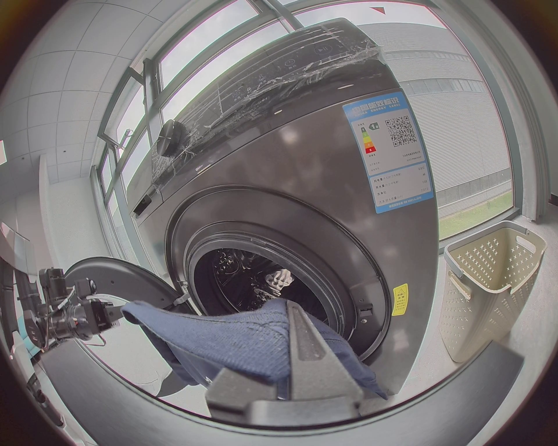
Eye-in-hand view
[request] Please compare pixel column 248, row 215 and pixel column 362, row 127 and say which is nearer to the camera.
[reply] pixel column 362, row 127
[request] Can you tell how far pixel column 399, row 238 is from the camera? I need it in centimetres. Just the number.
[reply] 13.1
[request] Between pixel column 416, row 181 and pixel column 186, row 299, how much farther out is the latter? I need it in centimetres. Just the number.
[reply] 20.8
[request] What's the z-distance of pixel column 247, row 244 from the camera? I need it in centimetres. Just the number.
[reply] 19.9
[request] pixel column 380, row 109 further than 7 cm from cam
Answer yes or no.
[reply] Yes.
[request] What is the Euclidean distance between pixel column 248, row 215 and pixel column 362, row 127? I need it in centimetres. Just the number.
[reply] 15.9
